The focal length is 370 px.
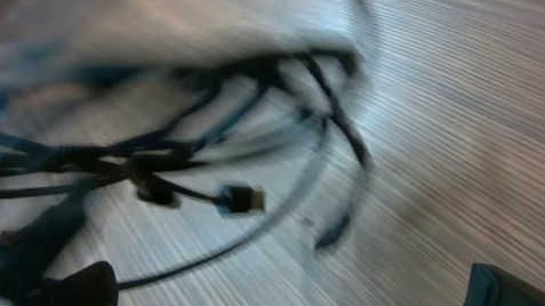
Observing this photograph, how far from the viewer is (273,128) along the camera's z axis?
0.266m

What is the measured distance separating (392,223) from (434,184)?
0.104 feet

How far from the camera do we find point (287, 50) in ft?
0.884

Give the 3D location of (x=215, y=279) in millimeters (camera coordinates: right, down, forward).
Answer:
(-41, 92, 276)

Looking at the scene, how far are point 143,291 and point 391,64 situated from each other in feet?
0.892

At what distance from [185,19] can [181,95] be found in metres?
0.075

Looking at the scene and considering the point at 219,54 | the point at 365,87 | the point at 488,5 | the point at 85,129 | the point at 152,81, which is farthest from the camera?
the point at 85,129

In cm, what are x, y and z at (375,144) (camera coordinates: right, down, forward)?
(6.1, -0.5, 21.6)

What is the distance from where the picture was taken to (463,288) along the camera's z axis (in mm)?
176

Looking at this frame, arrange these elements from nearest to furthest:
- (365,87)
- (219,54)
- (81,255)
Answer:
(365,87) → (219,54) → (81,255)

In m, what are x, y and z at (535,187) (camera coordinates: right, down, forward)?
(0.122, 0.016, 0.164)

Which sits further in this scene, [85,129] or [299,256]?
[85,129]

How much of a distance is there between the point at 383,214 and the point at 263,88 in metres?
0.130

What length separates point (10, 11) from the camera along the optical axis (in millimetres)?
676

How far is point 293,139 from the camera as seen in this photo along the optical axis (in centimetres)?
25.3

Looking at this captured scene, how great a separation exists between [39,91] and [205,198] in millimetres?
383

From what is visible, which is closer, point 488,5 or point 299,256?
point 488,5

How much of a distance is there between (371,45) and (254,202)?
0.133 meters

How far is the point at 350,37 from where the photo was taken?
23.9 cm

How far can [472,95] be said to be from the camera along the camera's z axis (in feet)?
0.612

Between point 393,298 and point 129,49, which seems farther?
point 129,49

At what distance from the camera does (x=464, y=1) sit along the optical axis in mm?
197

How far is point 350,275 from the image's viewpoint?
21.3 cm
